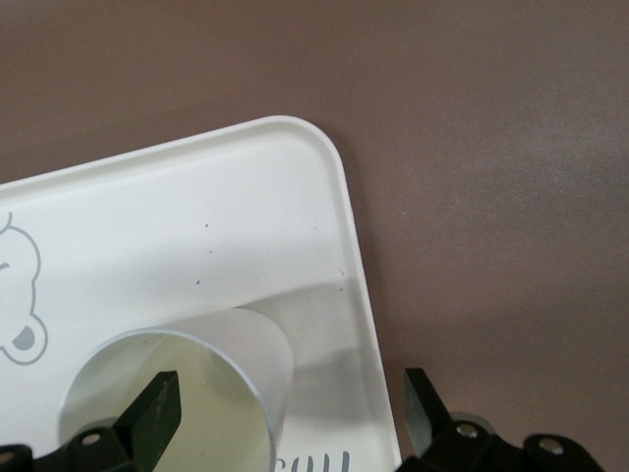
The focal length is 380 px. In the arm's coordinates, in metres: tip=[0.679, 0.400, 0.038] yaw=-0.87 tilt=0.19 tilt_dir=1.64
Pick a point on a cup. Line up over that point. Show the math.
Cup: at (230, 356)
Where the gripper would land: (291, 376)
Gap right in the picture: about -0.014 m
Gap up in the picture: about 0.018 m
Picture right, in the arm's axes = (cos(yaw), sin(yaw)) = (cos(-0.87), sin(-0.87)) = (0.645, -0.764)
Picture up, in the arm's axes = (-sin(yaw), cos(yaw)) = (0.764, 0.645)
Move = gap right * picture right + gap up * picture up = -0.014 * (0.645, -0.764) + 0.018 * (0.764, 0.645) = (0.005, 0.022) m
New position = tip + move = (0.679, 0.400) + (0.005, 0.022) = (0.684, 0.422) m
Distance to move = sqrt(0.005^2 + 0.022^2) = 0.023 m
Lined up before the move (within 0.02 m)? 0.023 >= 0.02, so no
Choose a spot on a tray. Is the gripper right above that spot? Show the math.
Tray: at (230, 216)
Where the gripper would land: (291, 376)
Gap right in the picture: about -0.039 m
Gap up in the picture: about 0.071 m
Picture right, in the arm's axes = (cos(yaw), sin(yaw)) = (cos(-0.87), sin(-0.87)) = (0.645, -0.764)
Picture up, in the arm's axes = (-sin(yaw), cos(yaw)) = (0.764, 0.645)
Move = gap right * picture right + gap up * picture up = -0.039 * (0.645, -0.764) + 0.071 * (0.764, 0.645) = (0.029, 0.076) m
New position = tip + move = (0.679, 0.400) + (0.029, 0.076) = (0.708, 0.476) m
Distance to move = sqrt(0.029^2 + 0.076^2) = 0.081 m
Lined up (within 0.02 m)? 0.081 >= 0.02, so no
